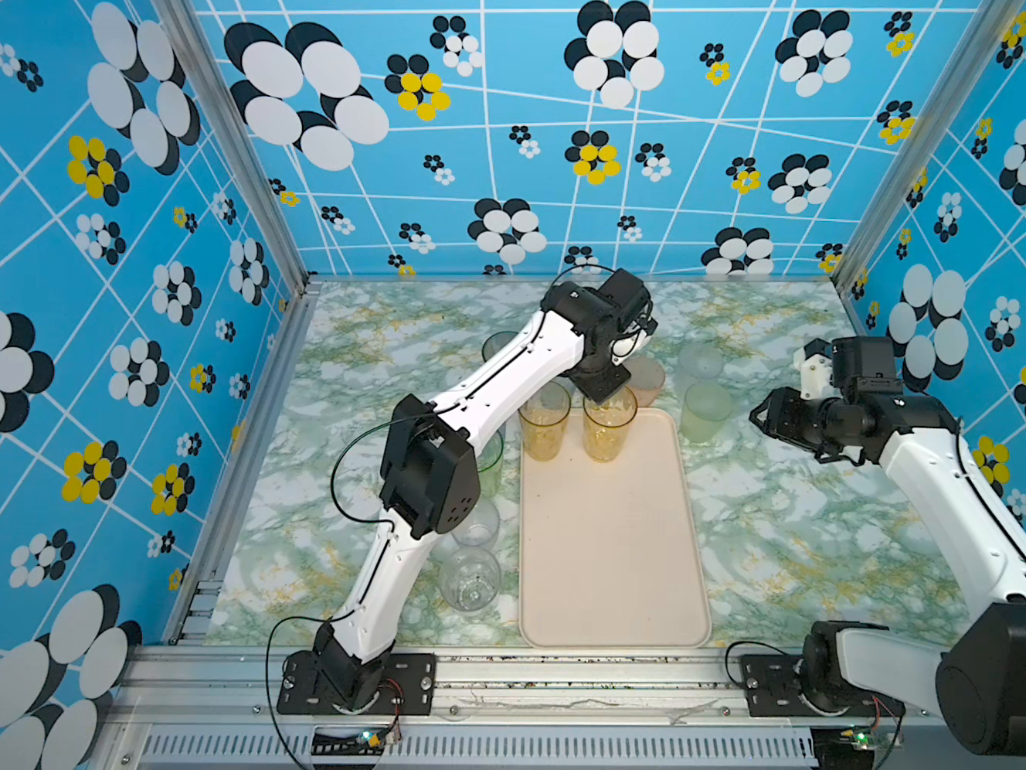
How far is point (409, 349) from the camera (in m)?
1.118
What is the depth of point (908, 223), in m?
1.061
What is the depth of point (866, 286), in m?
1.204
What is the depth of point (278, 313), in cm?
120.7
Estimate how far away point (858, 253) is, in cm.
119.0
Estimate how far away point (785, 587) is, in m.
0.831
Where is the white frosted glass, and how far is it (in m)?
(698, 362), 1.031 m
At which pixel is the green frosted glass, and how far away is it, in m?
(700, 424), 0.992 m
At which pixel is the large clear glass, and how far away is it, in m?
(470, 577), 0.838 m
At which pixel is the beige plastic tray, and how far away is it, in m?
(605, 555), 0.849 m
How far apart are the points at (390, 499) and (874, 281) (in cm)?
108.5
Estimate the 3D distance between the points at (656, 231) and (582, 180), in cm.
20.5
